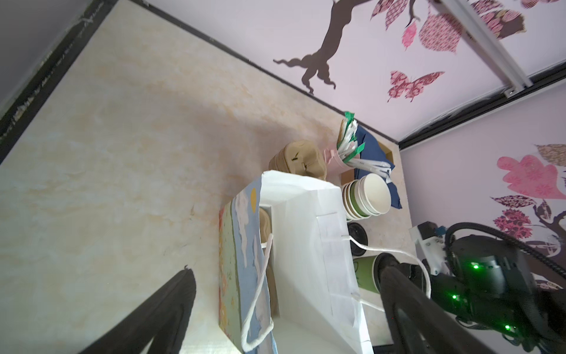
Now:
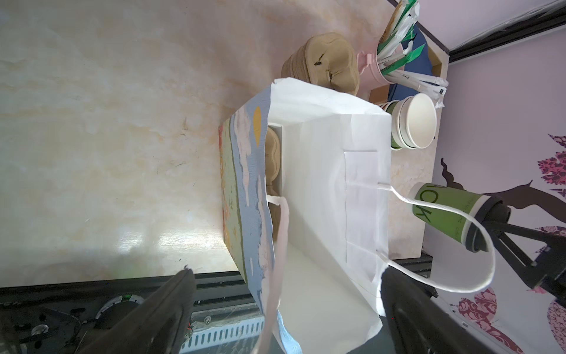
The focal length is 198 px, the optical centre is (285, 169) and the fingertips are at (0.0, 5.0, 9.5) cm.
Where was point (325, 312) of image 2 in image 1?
out of view
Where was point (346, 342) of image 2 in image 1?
out of view
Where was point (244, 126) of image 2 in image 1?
[243, 203]
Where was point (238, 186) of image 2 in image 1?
[236, 254]
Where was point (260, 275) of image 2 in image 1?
[257, 328]
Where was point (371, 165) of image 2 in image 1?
[335, 223]
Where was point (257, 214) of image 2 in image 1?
[254, 270]
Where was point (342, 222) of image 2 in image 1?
[324, 277]
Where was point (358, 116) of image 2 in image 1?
[321, 191]
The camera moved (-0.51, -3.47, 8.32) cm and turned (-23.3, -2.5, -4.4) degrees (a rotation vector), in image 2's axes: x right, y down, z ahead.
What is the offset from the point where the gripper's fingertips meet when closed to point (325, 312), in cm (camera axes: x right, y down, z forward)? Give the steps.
In image 1: out of view, so can't triangulate
Estimated depth ≈ 21.6 cm
Right of the camera ≈ 4.4 cm
Down from the camera ≈ 14.5 cm
Offset = (right, down, depth) − fingertips = (4.4, 14.5, 21.6) − (0.0, 5.0, 9.5) = (4.4, 9.5, 12.1) cm
Between the fingers? no
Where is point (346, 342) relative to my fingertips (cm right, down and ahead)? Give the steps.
In image 1: out of view, so can't triangulate
Estimated depth ≈ 18.4 cm
Right of the camera ≈ 5.7 cm
Down from the camera ≈ 15.1 cm
Offset = (right, down, depth) − fingertips = (5.7, 15.1, 18.4) − (0.0, 5.0, 9.5) = (5.7, 10.1, 8.9) cm
Between the fingers? no
